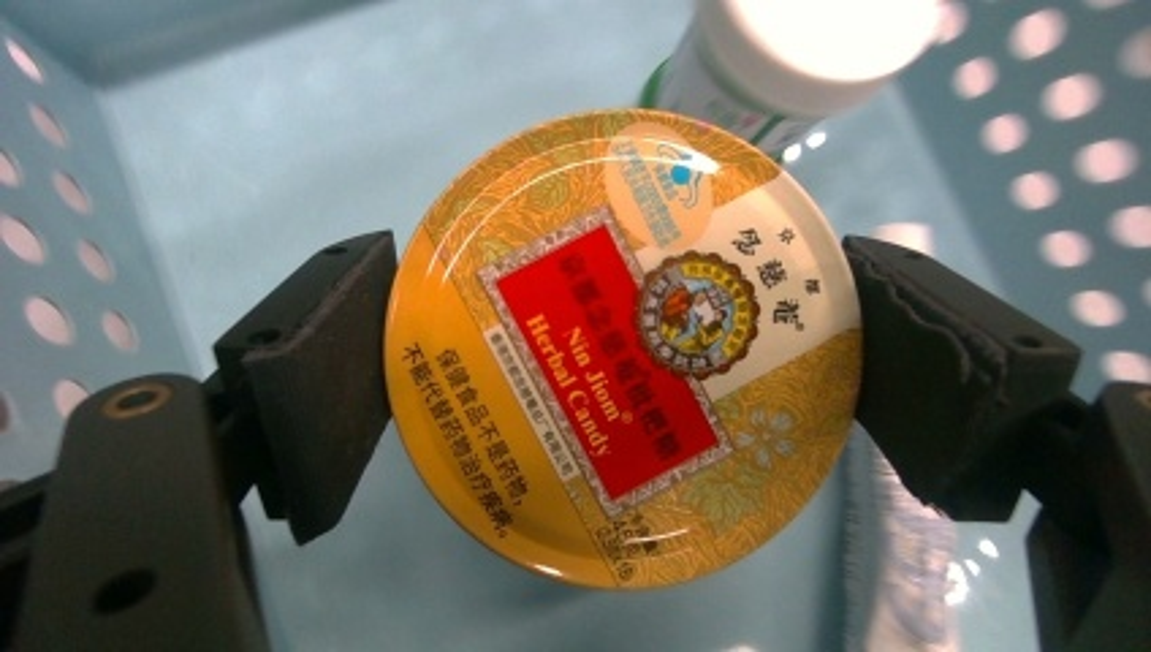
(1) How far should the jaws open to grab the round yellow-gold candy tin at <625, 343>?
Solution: 6.4 centimetres
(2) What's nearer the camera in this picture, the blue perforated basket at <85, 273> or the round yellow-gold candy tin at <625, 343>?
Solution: the round yellow-gold candy tin
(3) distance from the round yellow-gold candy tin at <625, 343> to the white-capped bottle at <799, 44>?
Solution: 5.9 centimetres
